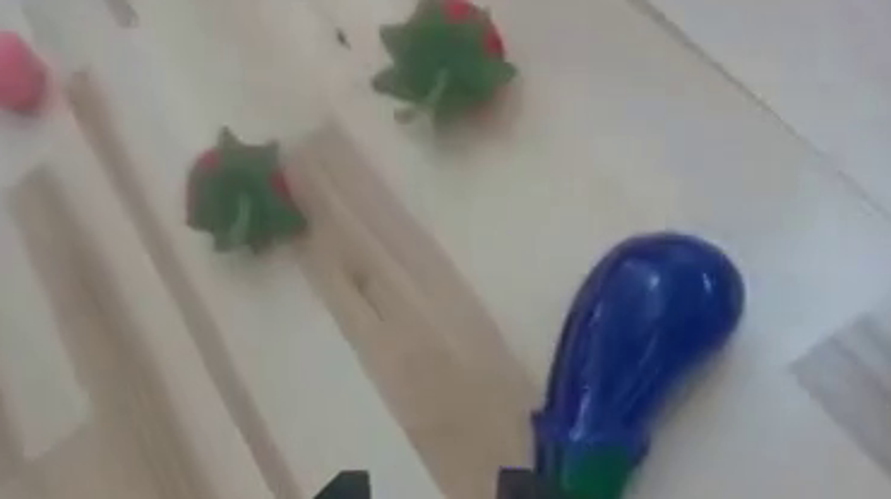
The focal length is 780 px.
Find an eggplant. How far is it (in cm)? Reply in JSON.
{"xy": [632, 361], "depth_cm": 18.2}
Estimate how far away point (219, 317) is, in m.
0.259
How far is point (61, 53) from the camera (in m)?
0.325
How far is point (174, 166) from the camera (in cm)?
28.5
